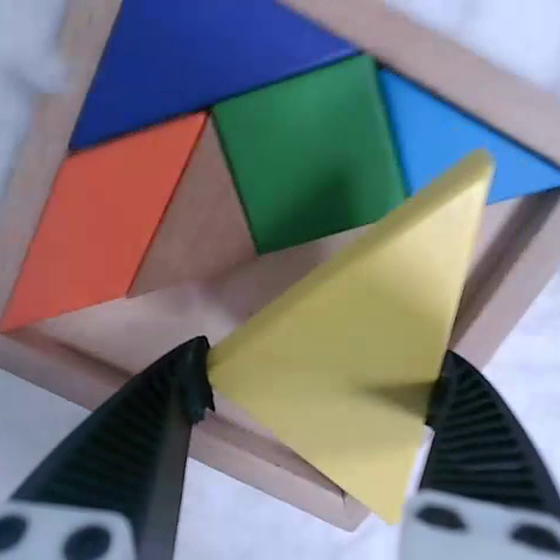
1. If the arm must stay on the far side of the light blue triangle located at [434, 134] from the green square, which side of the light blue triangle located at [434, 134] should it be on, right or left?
right
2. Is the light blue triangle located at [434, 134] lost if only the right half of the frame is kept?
no
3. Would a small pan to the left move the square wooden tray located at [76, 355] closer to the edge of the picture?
no
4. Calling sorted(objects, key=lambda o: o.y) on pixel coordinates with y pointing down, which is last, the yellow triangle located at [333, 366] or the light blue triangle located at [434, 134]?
the yellow triangle
